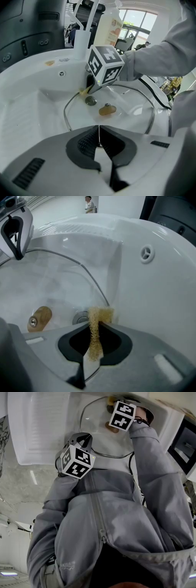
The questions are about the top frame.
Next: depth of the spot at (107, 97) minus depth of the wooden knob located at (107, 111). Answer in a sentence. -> My estimate is 110 mm.
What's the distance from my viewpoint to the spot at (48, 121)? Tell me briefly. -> Roughly 118 mm from the viewpoint.
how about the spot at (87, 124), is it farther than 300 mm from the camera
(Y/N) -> N
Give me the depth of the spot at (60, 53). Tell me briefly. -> Estimated at 184 mm.
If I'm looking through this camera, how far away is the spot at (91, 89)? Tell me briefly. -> 237 mm.
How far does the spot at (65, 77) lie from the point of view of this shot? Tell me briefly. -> 201 mm or so.
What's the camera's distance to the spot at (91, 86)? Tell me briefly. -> Somewhere near 239 mm.
